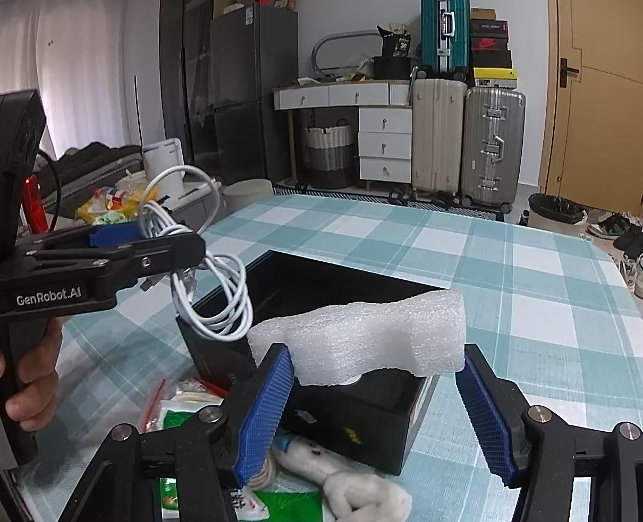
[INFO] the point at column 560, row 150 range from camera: 171 cm
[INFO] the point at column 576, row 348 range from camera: 24 cm
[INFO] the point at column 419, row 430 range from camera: 20 cm
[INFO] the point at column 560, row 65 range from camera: 144 cm
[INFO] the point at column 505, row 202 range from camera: 167 cm
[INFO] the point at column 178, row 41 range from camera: 219 cm
